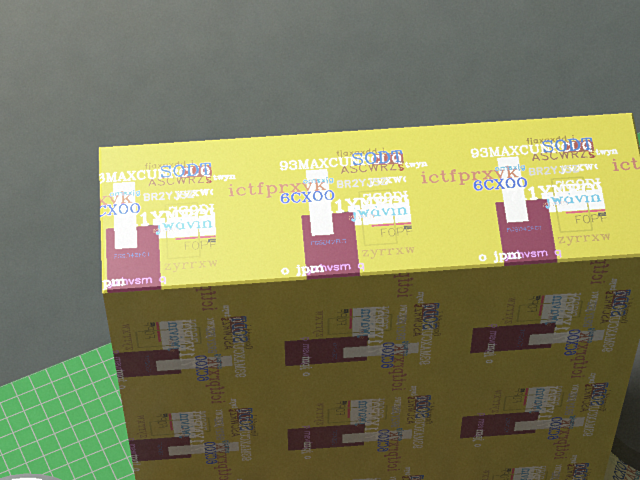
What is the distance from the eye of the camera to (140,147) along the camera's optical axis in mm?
677

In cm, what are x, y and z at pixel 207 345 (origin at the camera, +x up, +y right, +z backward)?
(-3.5, -3.7, -68.1)

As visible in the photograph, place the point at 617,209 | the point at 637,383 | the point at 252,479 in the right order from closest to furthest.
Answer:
1. the point at 617,209
2. the point at 252,479
3. the point at 637,383

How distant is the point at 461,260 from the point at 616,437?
20.1 cm

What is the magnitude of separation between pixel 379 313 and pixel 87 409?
30.6 centimetres

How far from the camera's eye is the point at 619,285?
2.195 ft

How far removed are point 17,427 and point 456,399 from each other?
286 millimetres

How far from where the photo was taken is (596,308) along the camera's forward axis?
0.680 meters

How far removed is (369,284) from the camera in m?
0.656

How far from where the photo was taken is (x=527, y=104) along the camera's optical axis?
1366 mm

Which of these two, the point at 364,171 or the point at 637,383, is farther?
the point at 637,383

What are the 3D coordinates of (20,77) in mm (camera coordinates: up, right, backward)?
(88, -162, -1110)

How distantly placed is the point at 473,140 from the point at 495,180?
17 mm

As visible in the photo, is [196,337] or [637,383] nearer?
[196,337]

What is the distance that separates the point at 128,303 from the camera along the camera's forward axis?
2.147 ft

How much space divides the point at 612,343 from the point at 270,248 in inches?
5.06

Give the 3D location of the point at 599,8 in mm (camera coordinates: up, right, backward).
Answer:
(148, 179, -1312)

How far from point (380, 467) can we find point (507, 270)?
0.459 feet

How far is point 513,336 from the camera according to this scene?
0.692 meters

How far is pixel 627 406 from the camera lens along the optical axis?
32.28 inches

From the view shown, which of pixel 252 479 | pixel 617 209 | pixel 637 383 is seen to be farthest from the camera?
pixel 637 383

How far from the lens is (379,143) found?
0.678 meters
